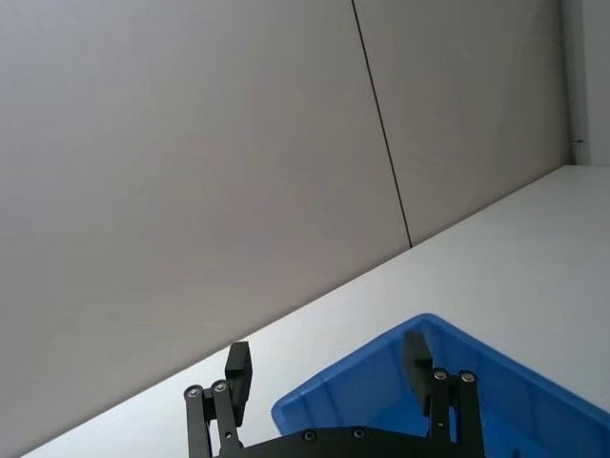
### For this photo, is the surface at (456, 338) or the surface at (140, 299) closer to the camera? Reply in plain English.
Comparing how far the surface at (456, 338) and the surface at (140, 299) are from the camera, the nearer is the surface at (456, 338).

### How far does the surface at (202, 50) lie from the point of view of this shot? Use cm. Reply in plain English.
From where the picture was taken, the surface at (202, 50) is about 45.4 cm away.

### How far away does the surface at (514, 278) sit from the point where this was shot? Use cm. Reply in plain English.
Measured from the camera, the surface at (514, 278) is 48.6 cm away.

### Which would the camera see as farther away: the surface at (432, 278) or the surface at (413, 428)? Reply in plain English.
Out of the surface at (432, 278) and the surface at (413, 428), the one further from the camera is the surface at (432, 278).

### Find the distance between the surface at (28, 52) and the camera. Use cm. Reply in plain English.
Seen from the camera, the surface at (28, 52) lies at a depth of 38.3 cm.

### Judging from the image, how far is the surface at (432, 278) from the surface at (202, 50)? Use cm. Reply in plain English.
The Euclidean distance from the surface at (432, 278) to the surface at (202, 50) measures 43.3 cm.

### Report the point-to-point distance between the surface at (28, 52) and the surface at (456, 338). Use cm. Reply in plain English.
The surface at (28, 52) and the surface at (456, 338) are 50.1 cm apart.

